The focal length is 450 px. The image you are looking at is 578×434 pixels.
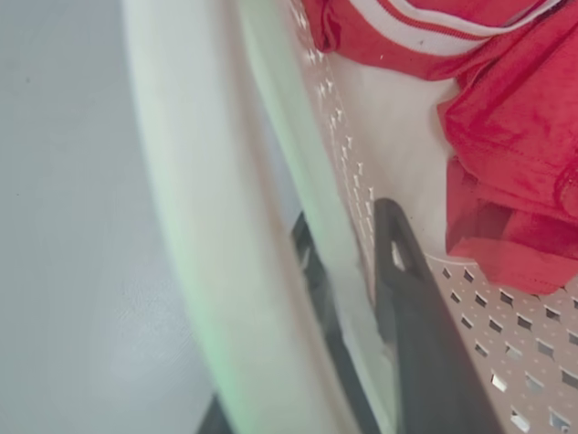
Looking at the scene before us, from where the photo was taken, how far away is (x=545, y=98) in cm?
21.3

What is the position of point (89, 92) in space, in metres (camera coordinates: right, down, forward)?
(-0.181, -0.114, 0.434)

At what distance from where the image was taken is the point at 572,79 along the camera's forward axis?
0.209 metres

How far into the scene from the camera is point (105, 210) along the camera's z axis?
47.0cm

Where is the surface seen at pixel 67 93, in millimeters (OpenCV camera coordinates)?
(-201, -114, 438)

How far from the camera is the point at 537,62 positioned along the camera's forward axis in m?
0.216

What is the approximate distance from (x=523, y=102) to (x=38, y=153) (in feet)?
1.419

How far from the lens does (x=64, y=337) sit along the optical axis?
50.3 cm

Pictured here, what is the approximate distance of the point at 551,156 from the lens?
21.8 cm

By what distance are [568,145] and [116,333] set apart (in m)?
0.445

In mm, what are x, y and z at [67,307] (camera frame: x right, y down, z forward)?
(-222, 91, 500)

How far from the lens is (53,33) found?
423 mm

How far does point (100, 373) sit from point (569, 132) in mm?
487

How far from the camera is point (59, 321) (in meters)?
0.502

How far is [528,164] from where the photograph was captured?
0.221m
